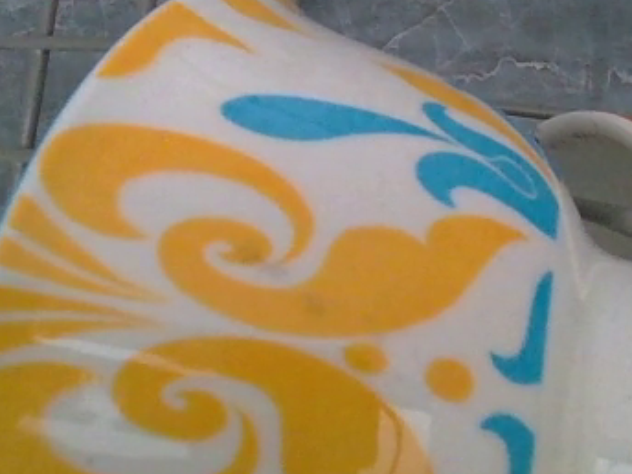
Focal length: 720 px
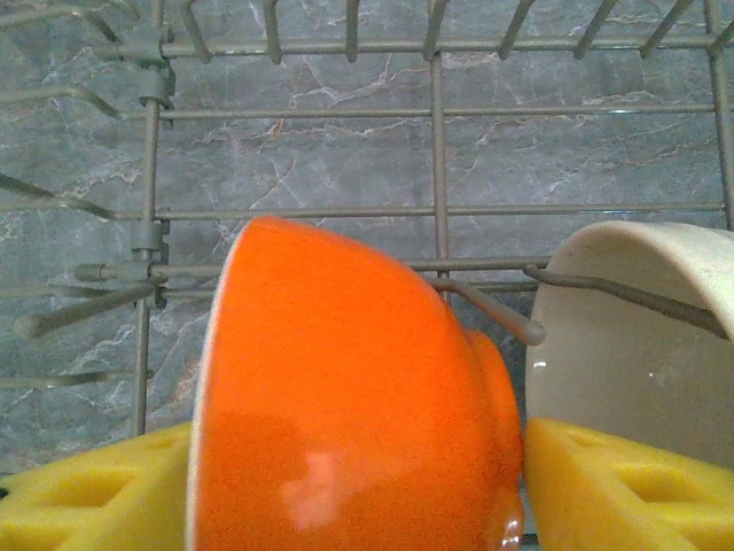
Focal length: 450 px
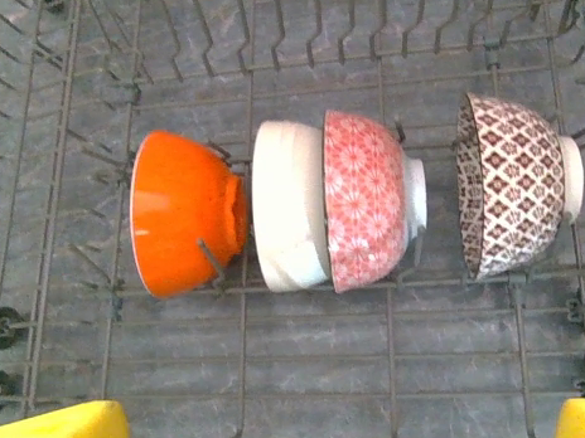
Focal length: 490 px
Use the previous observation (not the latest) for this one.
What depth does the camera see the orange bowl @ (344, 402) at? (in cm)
6.9 centimeters

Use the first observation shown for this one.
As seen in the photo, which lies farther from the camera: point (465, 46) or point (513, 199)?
point (465, 46)

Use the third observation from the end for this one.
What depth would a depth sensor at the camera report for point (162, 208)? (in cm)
6.4 centimeters

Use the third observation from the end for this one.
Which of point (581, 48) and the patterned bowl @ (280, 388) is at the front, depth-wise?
the patterned bowl @ (280, 388)

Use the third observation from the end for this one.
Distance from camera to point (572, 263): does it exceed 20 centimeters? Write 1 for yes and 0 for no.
0

